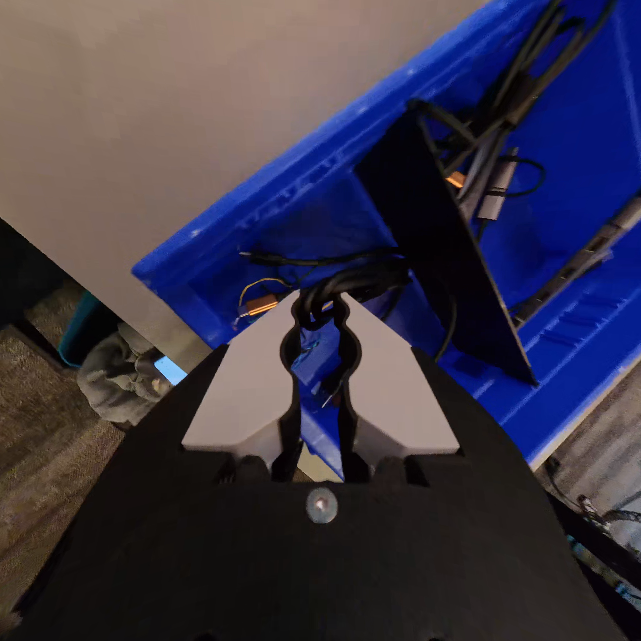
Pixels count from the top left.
Of the two, point 362,247 and point 23,555, which one is farther back? Point 23,555 is more distant.
Between point 459,30 and point 355,467, which is at greater depth? Point 355,467 is more distant.
Tell me: point 512,69 or point 181,177, which is nearer the camera? Point 512,69 is closest.
Next, the distance between point 23,555 and point 181,177. It's about 137.6 cm.
What's the distance to point 426,277 from the camera position? Maybe 18.9 cm.
